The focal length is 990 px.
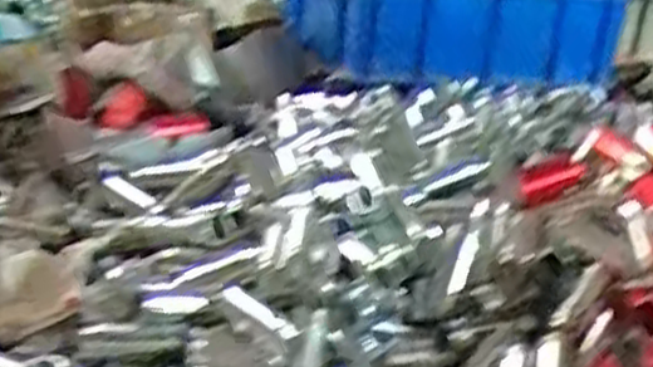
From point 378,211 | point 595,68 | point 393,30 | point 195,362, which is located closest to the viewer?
point 195,362

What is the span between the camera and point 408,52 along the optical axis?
3.747 feet

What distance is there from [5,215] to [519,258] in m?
0.455

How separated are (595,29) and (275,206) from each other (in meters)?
0.621

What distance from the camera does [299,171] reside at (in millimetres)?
806

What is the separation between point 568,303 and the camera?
0.708 metres

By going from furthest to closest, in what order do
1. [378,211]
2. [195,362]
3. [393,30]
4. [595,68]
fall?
[595,68]
[393,30]
[378,211]
[195,362]

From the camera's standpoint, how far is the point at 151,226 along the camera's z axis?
31.35 inches

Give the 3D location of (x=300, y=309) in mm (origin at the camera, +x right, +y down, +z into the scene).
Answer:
(-17, 85, 662)

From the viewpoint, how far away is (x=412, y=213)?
764 mm

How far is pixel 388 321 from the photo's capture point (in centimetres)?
71.3

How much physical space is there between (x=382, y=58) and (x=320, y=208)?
1.457ft

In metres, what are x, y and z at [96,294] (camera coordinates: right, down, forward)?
(-0.163, 0.078, 0.695)

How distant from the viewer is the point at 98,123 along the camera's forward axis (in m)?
0.910

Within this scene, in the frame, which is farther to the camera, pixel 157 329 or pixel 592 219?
pixel 592 219

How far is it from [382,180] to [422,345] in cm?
13.9

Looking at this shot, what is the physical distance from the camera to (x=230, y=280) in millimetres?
702

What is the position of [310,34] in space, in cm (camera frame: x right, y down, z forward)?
(-1.9, -17.9, 118.3)

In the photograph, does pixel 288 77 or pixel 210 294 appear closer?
pixel 210 294

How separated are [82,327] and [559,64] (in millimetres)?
759

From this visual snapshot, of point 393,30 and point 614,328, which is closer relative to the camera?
point 614,328

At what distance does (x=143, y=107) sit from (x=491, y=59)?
1.549ft

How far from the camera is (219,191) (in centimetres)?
83.5
